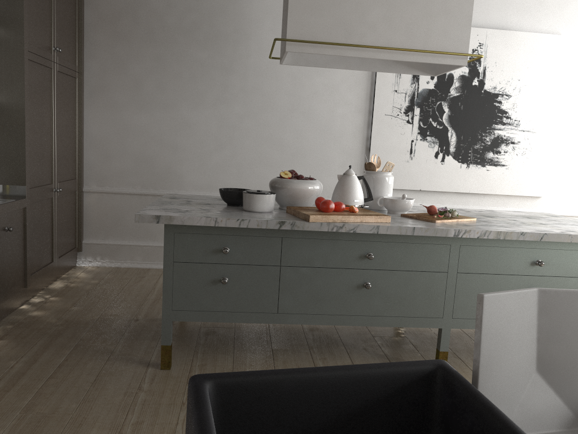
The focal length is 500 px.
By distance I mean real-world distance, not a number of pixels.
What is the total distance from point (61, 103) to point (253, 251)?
82.5 inches

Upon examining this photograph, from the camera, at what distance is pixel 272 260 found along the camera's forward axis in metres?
2.24

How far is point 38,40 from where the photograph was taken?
3.02 m

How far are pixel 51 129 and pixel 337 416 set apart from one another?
2.99m

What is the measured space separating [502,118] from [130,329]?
328cm

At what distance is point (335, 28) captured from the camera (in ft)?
7.84

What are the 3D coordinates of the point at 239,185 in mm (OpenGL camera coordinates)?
(-398, 253, -4039)

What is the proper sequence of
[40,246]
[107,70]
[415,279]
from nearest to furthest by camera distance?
[415,279]
[40,246]
[107,70]

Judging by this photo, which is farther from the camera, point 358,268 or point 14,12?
point 14,12

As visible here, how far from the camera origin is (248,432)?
978 mm

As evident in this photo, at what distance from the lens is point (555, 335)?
119 cm

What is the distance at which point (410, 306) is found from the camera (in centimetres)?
233

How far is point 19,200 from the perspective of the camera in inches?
110

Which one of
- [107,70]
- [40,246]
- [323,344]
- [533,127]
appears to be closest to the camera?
[323,344]

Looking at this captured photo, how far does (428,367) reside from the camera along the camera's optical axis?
3.55ft

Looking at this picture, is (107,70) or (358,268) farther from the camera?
(107,70)

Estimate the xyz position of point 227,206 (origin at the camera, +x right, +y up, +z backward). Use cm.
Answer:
(-30, 5, -249)

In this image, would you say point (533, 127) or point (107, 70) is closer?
point (107, 70)

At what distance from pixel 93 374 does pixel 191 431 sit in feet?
4.95

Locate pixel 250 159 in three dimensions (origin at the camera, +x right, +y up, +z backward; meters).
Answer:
(-0.31, 0.46, -4.02)

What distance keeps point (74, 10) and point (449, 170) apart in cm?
312

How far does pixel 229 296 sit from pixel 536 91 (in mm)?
3260

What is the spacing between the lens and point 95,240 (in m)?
4.00
